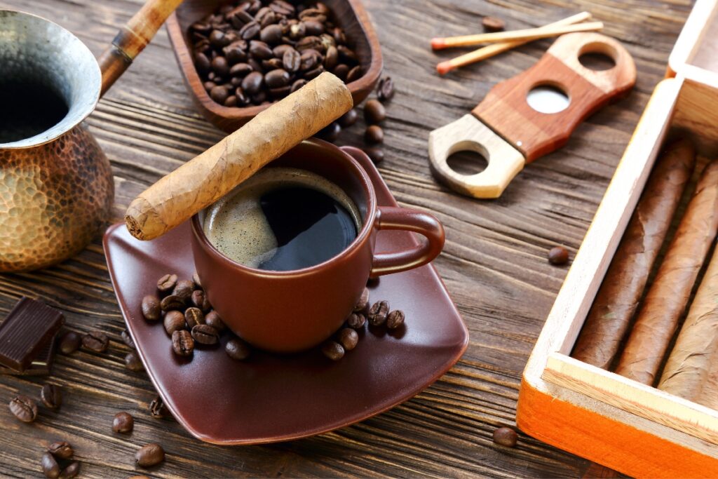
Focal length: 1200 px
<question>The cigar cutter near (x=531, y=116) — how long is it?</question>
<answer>Somewhere around 11.2 cm.</answer>
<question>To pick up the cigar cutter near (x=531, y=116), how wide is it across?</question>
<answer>Approximately 4.1 cm.</answer>
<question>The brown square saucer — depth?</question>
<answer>It's about 47.3 cm away.</answer>
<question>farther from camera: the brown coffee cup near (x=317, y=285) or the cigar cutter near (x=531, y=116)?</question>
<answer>The more distant is the cigar cutter.</answer>
